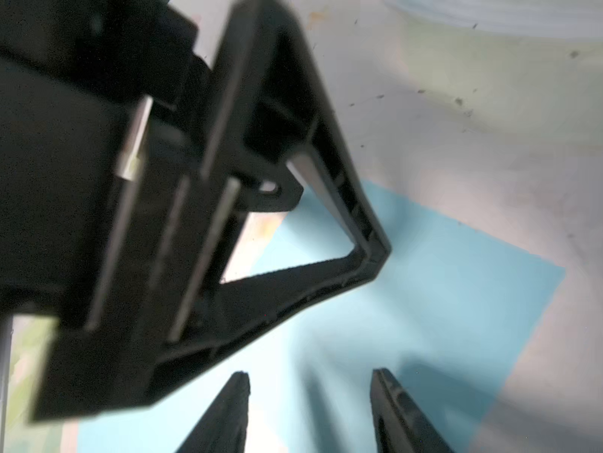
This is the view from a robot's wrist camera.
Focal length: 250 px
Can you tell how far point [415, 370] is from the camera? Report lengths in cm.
9.8 cm
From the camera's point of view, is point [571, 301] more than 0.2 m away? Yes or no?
no
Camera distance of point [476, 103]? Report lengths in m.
0.127 m
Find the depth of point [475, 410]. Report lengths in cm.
8.7 cm
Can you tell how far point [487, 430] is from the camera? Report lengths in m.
0.084 m
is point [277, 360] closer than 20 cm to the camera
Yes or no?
yes
